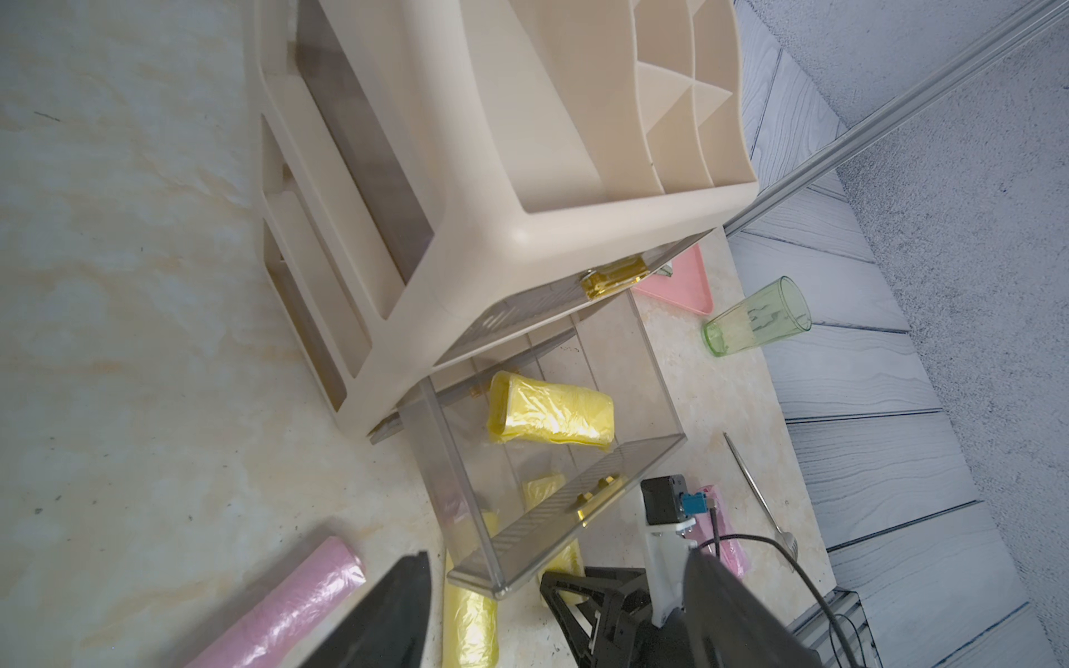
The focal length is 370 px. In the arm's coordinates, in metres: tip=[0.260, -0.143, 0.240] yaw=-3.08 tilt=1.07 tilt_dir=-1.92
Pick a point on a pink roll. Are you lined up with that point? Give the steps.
Pink roll: at (265, 634)
Spot straight below the gripper: (356, 557)
Offset right in the image ≈ -0.044 m
Offset up in the image ≈ -0.034 m
Image right, in the arm's axes = (cos(yaw), sin(yaw)) = (cos(-3.08), sin(-3.08)) = (-0.998, -0.062)
Image up, in the arm's axes = (-sin(yaw), cos(yaw)) = (0.062, -0.998)
Move = offset right · image right + offset up · image up = -0.044 · (-0.998, -0.062) + (-0.034) · (0.062, -0.998) = (0.042, 0.037) m
Target = tip + move = (0.260, -0.143) + (0.042, 0.037) = (0.302, -0.106) m
Length of the move = √(0.042² + 0.037²) = 0.056 m
Lined up (within 0.02 m)? 0.056 ≥ 0.02, so no
